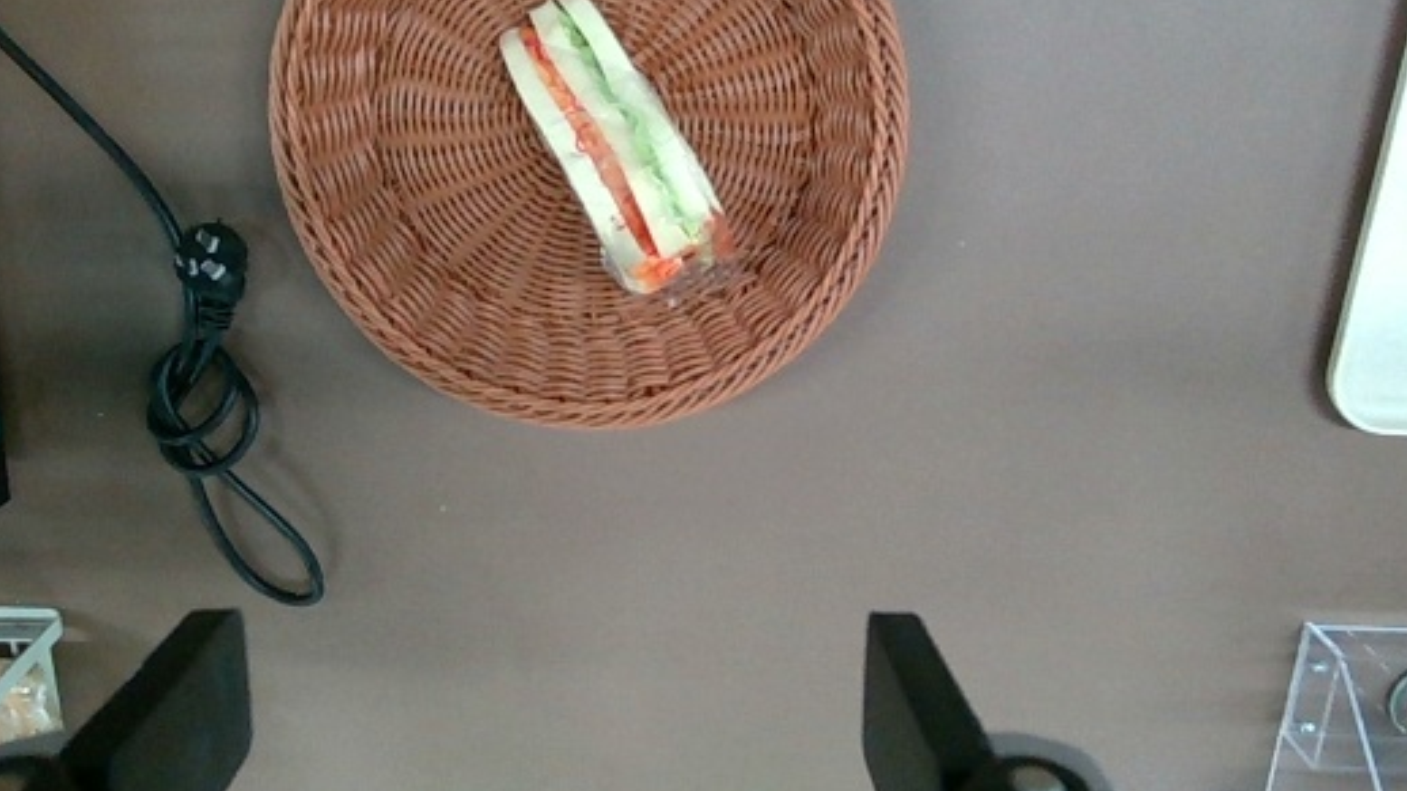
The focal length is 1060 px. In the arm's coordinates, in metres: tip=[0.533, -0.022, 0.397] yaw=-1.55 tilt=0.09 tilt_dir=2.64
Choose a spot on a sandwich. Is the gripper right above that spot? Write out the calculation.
Sandwich: pixel (617, 142)
Spot straight below the gripper: (639, 257)
Gap right in the picture ≈ -0.009 m
Gap up in the picture ≈ 0.043 m
Picture right, in the arm's axes = (cos(yaw), sin(yaw)) = (cos(-1.55), sin(-1.55)) = (0.021, -1.000)
Picture up, in the arm's axes = (-sin(yaw), cos(yaw)) = (1.000, 0.021)
Move = gap right × picture right + gap up × picture up = -0.009 × (0.021, -1.000) + 0.043 × (1.000, 0.021) = (0.043, 0.010) m
New position = tip + move = (0.533, -0.022) + (0.043, 0.010) = (0.576, -0.012) m
Length of the move = √(0.043² + 0.010²) = 0.044 m
Lined up (within 0.02 m)? 0.044 ≥ 0.02, so no
